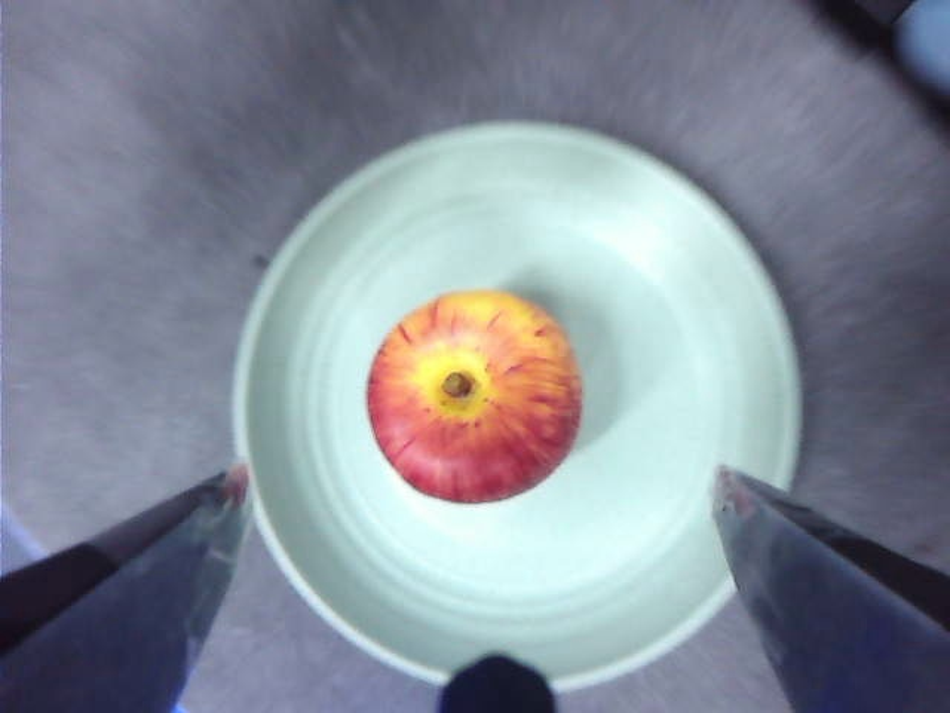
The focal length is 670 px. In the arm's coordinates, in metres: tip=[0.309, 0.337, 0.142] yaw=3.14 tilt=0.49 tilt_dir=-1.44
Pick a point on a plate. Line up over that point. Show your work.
Plate: at (391, 556)
Spot straight below the gripper: (499, 468)
Offset right in the picture ≈ -0.045 m
Offset up in the picture ≈ -0.038 m
Picture right, in the arm's axes = (cos(yaw), sin(yaw)) = (cos(3.14), sin(3.14)) = (-1.000, 0.002)
Picture up, in the arm's axes = (-sin(yaw), cos(yaw)) = (-0.002, -1.000)
Move = offset right × picture right + offset up × picture up = -0.045 × (-1.000, 0.002) + (-0.038) × (-0.002, -1.000) = (0.045, 0.038) m
New position = tip + move = (0.309, 0.337) + (0.045, 0.038) = (0.354, 0.375) m
Length of the move = √(0.045² + 0.038²) = 0.059 m
Lined up already (within 0.02 m)? 0.059 ≥ 0.02, so no
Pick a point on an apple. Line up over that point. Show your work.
Apple: at (472, 394)
Spot straight below the gripper: (499, 468)
Offset right in the picture ≈ -0.008 m
Offset up in the picture ≈ 0.021 m
Picture right, in the arm's axes = (cos(yaw), sin(yaw)) = (cos(3.14), sin(3.14)) = (-1.000, 0.002)
Picture up, in the arm's axes = (-sin(yaw), cos(yaw)) = (-0.002, -1.000)
Move = offset right × picture right + offset up × picture up = -0.008 × (-1.000, 0.002) + 0.021 × (-0.002, -1.000) = (0.008, -0.021) m
New position = tip + move = (0.309, 0.337) + (0.008, -0.021) = (0.317, 0.316) m
Length of the move = √(0.008² + (-0.021)²) = 0.022 m
Lined up already (within 0.02 m)? 0.022 ≥ 0.02, so no
